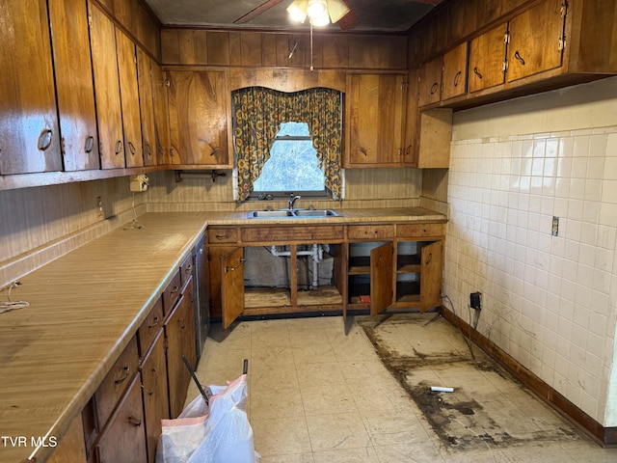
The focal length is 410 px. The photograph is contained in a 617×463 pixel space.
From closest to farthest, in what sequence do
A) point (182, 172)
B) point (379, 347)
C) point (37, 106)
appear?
point (37, 106) < point (379, 347) < point (182, 172)

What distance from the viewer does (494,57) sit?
8.04ft

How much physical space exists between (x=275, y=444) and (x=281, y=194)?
241 centimetres

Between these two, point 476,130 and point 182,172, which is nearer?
point 476,130

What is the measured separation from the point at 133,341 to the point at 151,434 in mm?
426

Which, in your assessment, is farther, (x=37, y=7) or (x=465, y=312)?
(x=465, y=312)

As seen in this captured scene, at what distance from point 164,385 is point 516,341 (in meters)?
2.15

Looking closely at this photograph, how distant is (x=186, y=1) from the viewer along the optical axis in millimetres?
2877

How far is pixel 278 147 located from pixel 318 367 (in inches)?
81.3

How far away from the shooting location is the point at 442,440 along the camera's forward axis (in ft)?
6.84

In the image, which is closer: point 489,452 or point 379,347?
point 489,452

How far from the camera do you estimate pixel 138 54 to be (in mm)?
2701

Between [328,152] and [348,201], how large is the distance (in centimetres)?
53

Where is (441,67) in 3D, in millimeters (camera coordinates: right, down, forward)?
(999, -1238, 3119)

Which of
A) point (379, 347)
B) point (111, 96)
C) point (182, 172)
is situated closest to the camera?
point (111, 96)

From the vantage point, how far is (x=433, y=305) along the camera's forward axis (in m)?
3.68

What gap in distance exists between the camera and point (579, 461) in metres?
1.93

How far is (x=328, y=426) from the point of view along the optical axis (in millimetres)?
2197

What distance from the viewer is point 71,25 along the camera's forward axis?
169cm

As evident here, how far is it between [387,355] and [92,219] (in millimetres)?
2174

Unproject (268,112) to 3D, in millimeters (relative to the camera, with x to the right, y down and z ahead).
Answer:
(-358, -1066, 3707)

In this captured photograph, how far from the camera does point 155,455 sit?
1.61 meters

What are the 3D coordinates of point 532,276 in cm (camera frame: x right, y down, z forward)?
(136, 27, 252)
